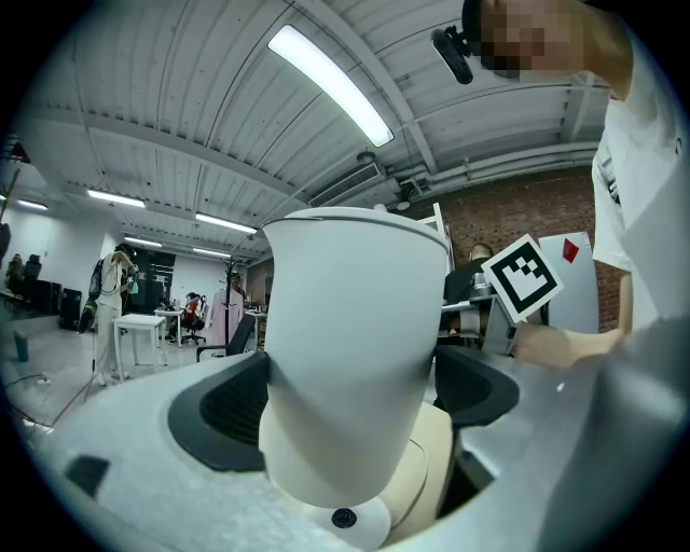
the spot at pixel (261, 206) z distance from camera = 2.8m
depth to the spot at pixel (461, 163) = 1.8m
nearer of the spot at pixel (217, 178) and the spot at pixel (492, 202) = The spot at pixel (492, 202)
the spot at pixel (432, 149) depth (from camera) = 1.6m
the spot at pixel (461, 163) / the spot at pixel (261, 206) distance = 3.5m
the spot at pixel (343, 143) distance to camera = 1.6m
measured depth of the spot at pixel (427, 136) = 1.4m
